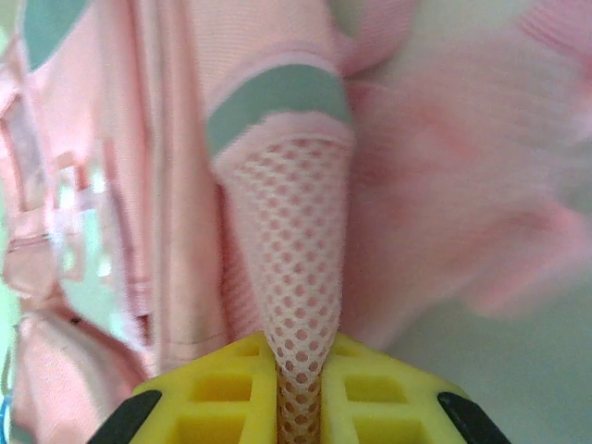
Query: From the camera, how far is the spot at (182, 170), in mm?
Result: 105 mm
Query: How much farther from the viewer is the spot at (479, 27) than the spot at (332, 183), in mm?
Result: 24 mm
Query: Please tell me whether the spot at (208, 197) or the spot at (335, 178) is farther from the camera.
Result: The spot at (208, 197)
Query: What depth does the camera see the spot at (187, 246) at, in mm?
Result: 104 mm
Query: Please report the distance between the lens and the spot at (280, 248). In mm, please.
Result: 74 mm
